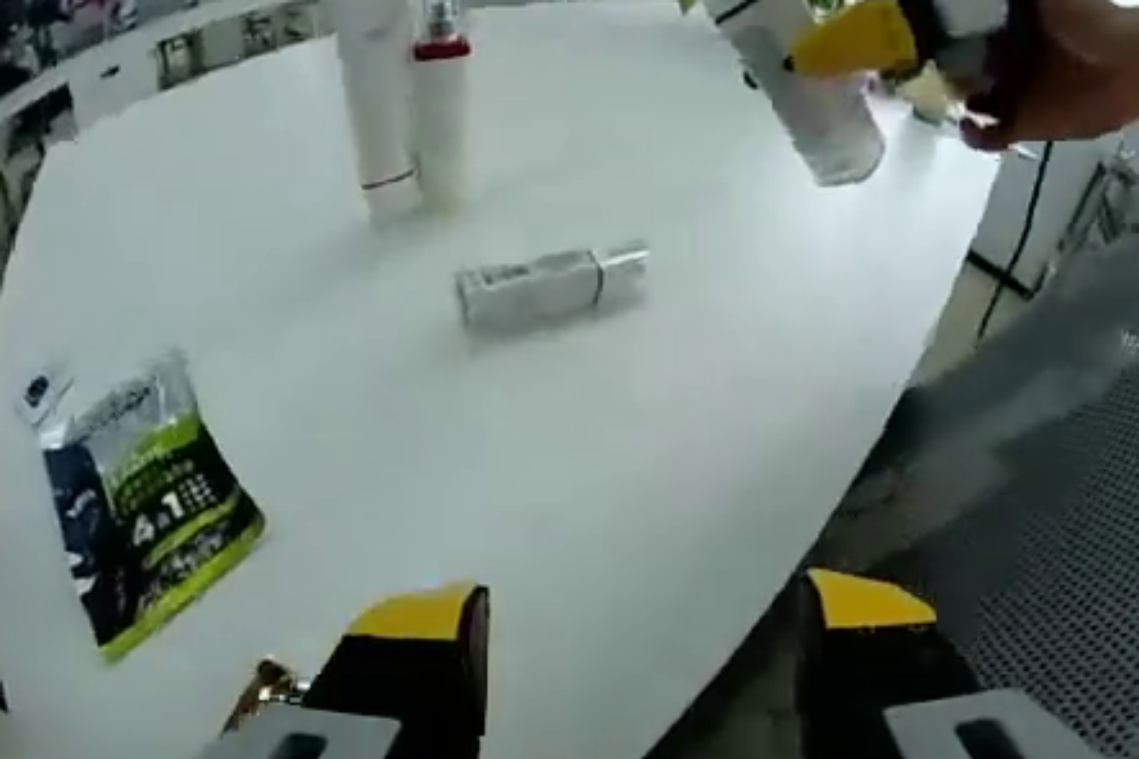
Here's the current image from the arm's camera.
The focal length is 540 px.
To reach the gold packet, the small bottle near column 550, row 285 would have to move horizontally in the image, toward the left.
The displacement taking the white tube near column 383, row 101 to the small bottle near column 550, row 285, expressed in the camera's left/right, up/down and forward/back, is 114 mm to the right, 123 mm down and 3 mm forward.
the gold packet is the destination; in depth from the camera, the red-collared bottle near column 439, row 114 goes closer
